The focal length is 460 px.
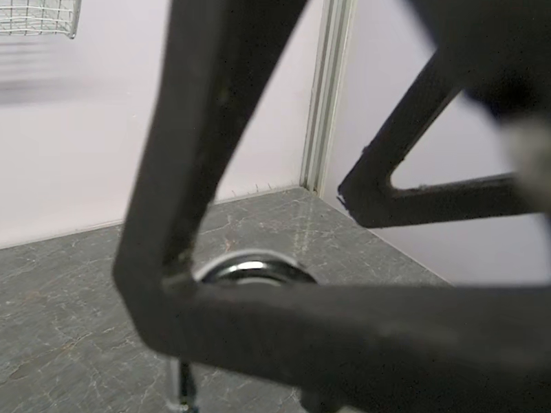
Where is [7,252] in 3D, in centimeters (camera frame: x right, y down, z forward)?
(-34.3, 5.6, 56.5)

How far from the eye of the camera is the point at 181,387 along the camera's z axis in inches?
3.23

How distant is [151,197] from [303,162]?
83.8cm

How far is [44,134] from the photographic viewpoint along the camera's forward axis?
591 millimetres

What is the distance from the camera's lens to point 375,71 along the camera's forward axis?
2.457 ft

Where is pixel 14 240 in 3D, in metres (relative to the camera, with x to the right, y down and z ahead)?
(-0.349, 0.043, 0.593)

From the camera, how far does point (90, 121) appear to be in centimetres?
62.2

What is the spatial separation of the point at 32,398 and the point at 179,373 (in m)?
0.38

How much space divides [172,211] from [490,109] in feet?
0.11

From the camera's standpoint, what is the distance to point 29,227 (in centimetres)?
60.8

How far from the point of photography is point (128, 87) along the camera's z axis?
2.094ft

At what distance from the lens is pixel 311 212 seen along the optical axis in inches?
30.06

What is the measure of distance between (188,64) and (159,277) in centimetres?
2.8

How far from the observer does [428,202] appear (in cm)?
13.6

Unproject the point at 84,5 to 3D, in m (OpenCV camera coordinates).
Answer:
(-0.240, -0.232, 0.572)

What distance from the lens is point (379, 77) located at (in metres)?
0.74
